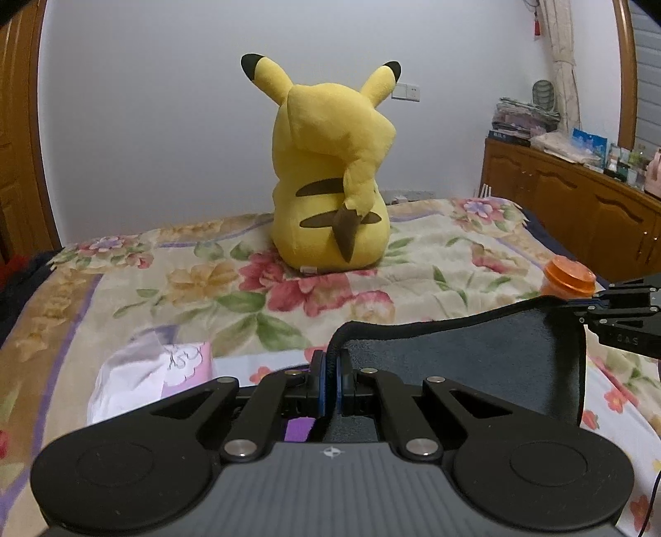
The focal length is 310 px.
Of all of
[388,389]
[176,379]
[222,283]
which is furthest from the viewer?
[222,283]

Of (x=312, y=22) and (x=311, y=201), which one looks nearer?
(x=311, y=201)

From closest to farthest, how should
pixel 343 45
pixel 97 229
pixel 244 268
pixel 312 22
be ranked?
pixel 244 268 < pixel 312 22 < pixel 343 45 < pixel 97 229

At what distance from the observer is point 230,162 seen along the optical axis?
4.399 ft

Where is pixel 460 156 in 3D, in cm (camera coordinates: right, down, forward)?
(77.2, -78.9, 164.1)

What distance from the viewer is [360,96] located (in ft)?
1.695

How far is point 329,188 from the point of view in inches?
20.67

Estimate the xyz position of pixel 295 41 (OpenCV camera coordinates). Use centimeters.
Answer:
(-18.2, -115.7, 110.0)

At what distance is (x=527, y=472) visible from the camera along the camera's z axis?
0.044 meters

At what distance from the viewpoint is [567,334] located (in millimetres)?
223

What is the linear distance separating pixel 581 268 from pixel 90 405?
57.7cm

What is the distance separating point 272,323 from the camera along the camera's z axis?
46.0 cm

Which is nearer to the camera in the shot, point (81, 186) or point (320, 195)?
point (320, 195)

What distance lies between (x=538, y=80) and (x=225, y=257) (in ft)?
7.229

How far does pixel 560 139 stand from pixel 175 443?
1.877m

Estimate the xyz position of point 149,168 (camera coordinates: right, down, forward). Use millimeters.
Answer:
(-901, -578, 1227)

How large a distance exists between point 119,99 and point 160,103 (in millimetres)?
231

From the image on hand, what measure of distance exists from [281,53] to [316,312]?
1.317m

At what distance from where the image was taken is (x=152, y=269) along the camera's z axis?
572 mm

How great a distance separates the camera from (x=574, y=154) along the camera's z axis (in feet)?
3.433

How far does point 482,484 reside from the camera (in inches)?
1.75

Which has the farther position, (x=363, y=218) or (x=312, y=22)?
(x=312, y=22)

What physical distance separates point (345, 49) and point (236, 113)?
626 millimetres
